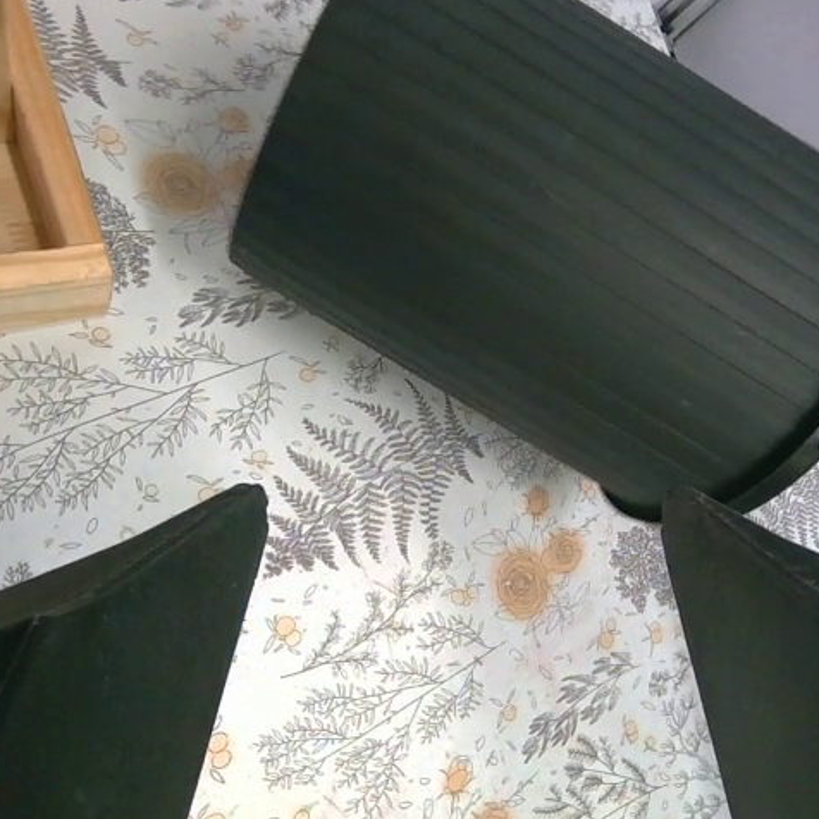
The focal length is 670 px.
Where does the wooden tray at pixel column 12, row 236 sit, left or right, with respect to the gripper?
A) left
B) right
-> A) left
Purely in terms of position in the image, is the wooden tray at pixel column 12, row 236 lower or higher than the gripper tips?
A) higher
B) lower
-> A) higher
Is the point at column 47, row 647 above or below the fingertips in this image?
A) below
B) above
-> A) below
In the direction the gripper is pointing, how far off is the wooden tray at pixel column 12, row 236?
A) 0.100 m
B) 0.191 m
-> B) 0.191 m
